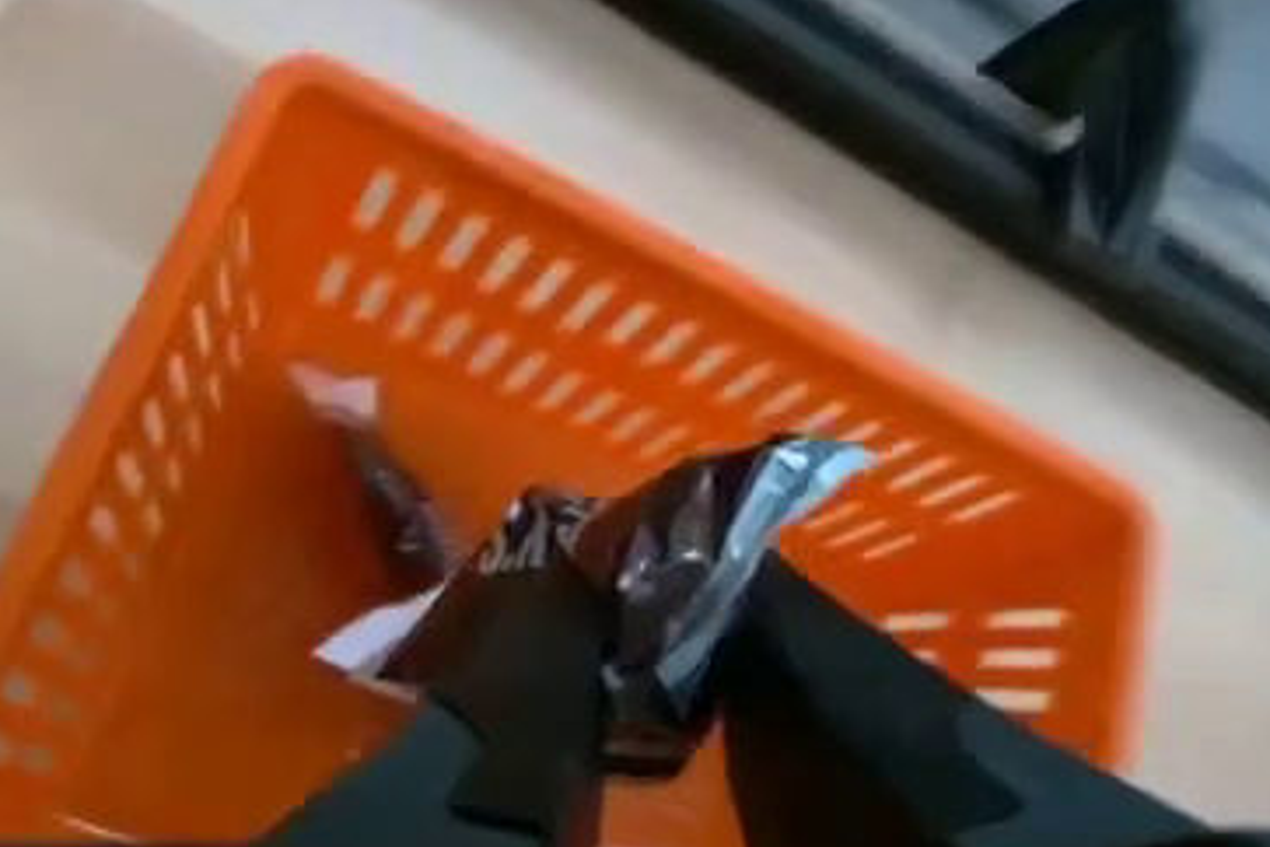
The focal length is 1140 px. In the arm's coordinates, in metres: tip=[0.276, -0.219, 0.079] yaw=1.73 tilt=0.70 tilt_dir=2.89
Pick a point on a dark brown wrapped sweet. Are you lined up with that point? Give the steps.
Dark brown wrapped sweet: pixel (638, 565)
Spot straight below the gripper: (471, 670)
Gap right in the picture ≈ -0.007 m, ignoring height (the point only appears right of the landing spot because of the viewpoint)
Gap up in the picture ≈ 0.004 m
Picture right, in the arm's axes = (cos(yaw), sin(yaw)) = (cos(1.73), sin(1.73)) = (-0.159, 0.987)
Picture up, in the arm's axes = (-sin(yaw), cos(yaw)) = (-0.987, -0.159)
Move = gap right × picture right + gap up × picture up = -0.007 × (-0.159, 0.987) + 0.004 × (-0.987, -0.159) = (-0.003, -0.008) m
Goal = tip + move = (0.276, -0.219) + (-0.003, -0.008) = (0.273, -0.227) m
Length of the move = √((-0.003)² + (-0.008)²) = 0.009 m
Lined up (within 0.02 m)? 0.009 < 0.02, so yes
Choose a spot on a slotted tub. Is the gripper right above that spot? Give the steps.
Slotted tub: pixel (278, 540)
Spot straight below the gripper: (471, 670)
Gap right in the picture ≈ -0.033 m
Gap up in the picture ≈ 0.021 m
Picture right, in the arm's axes = (cos(yaw), sin(yaw)) = (cos(1.73), sin(1.73)) = (-0.159, 0.987)
Picture up, in the arm's axes = (-sin(yaw), cos(yaw)) = (-0.987, -0.159)
Move = gap right × picture right + gap up × picture up = -0.033 × (-0.159, 0.987) + 0.021 × (-0.987, -0.159) = (-0.015, -0.036) m
Goal = tip + move = (0.276, -0.219) + (-0.015, -0.036) = (0.261, -0.255) m
Length of the move = √((-0.015)² + (-0.036)²) = 0.039 m
Lined up (within 0.02 m)? 0.039 ≥ 0.02, so no
